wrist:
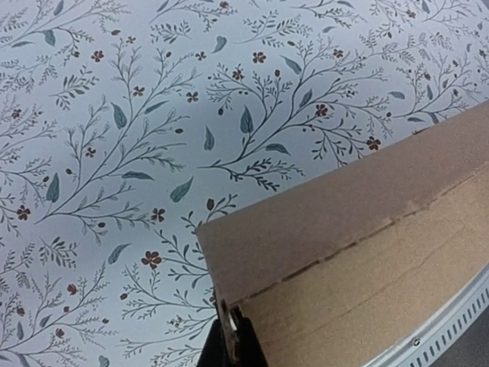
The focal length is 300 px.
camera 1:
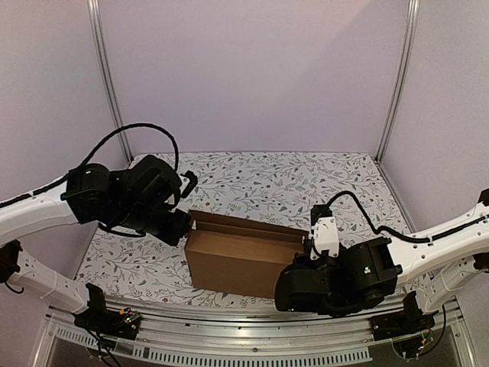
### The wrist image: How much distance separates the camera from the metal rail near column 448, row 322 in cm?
The z-distance from the camera to the metal rail near column 448, row 322 is 30.8 cm.

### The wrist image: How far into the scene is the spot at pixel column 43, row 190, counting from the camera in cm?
The distance between the lens and the spot at pixel column 43, row 190 is 28.9 cm.

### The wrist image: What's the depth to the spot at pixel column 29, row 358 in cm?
Along the camera's viewing axis, the spot at pixel column 29, row 358 is 25.4 cm out.

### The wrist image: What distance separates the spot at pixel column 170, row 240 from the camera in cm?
The estimated depth of the spot at pixel column 170, row 240 from the camera is 29.6 cm.

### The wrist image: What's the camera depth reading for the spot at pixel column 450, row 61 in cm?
The distance between the camera and the spot at pixel column 450, row 61 comes out to 37.5 cm.

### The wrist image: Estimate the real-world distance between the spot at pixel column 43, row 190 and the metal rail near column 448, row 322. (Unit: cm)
The distance separating the spot at pixel column 43, row 190 and the metal rail near column 448, row 322 is roughly 52.1 cm.

